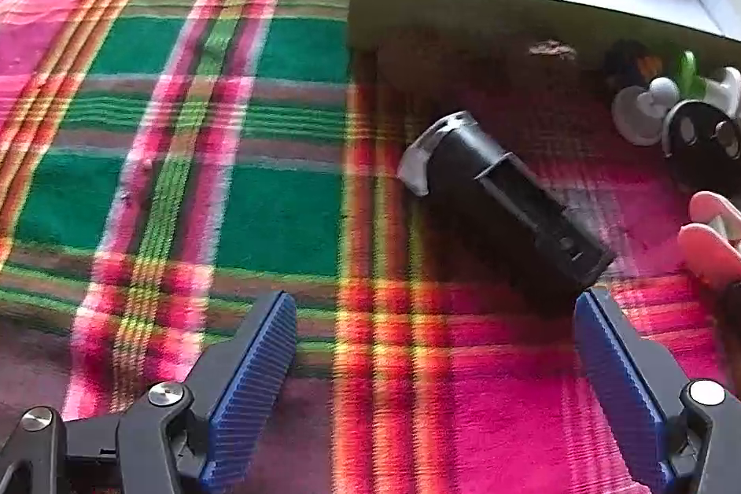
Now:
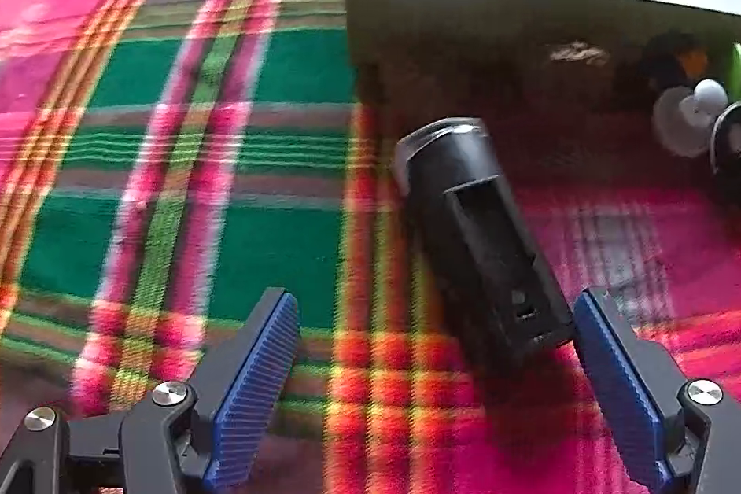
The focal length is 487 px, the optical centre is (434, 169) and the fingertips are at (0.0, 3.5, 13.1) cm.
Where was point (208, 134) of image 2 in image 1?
[213, 103]
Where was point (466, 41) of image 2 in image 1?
[453, 34]
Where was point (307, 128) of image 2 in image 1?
[307, 102]
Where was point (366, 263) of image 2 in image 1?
[366, 219]
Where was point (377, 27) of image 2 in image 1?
[376, 17]
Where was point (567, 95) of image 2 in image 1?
[539, 85]
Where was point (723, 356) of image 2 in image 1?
[681, 312]
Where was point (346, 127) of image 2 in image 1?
[344, 104]
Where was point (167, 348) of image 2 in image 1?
[175, 296]
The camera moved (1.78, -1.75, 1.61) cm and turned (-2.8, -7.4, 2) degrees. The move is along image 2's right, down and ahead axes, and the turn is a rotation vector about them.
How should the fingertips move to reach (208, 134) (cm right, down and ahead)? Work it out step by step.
Match in image 1: (213, 103)
Lens distortion: large, but it mostly cancels out here
Without the rotation = (213, 103) rotated by (2.8, 7.4, -2) degrees = (281, 89)
Shift in x = 281 − 208 = 73 px
Pixels from centre = 281 − 434 = -153 px
Depth = (focal length × move right − pixels from centre × move ahead) / shift = (487 × 1.78 − (-153) × 1.61) / 73 = (866.86 − (-246.33)) / 73 = 1113.19 / 73 = 15.2 cm
Right of the camera ≈ -7.7 cm
Down from the camera ≈ -1.2 cm
From the fingertips = (right, down, depth) − fingertips = (-7.7, -1.2, 15.2) − (0.0, 3.5, 13.1) = (-7.7, -4.7, 2.1) cm
Between the fingers? no
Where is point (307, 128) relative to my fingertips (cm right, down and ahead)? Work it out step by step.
Match in image 1: (307, 102)
Lens distortion: small
Without the rotation = (307, 102) rotated by (2.8, 7.4, -2) degrees = (369, 83)
Shift in x = 369 − 307 = 62 px
Pixels from centre = 369 − 434 = -65 px
Depth = (focal length × move right − pixels from centre × move ahead) / shift = (487 × 1.78 − (-65) × 1.61) / 62 = (866.86 − (-104.65)) / 62 = 971.51 / 62 = 15.7 cm
Right of the camera = (x − centre x) × depth / focal length = (307 − 434) × 15.7 / 487 = -4.1 cm
Down from the camera = (y − centre y) × depth / focal length = (128 − 169) × 15.7 / 487 = -1.3 cm
From the fingertips = (right, down, depth) − fingertips = (-4.1, -1.3, 15.7) − (0.0, 3.5, 13.1) = (-4.1, -4.8, 2.6) cm
Between the fingers? no
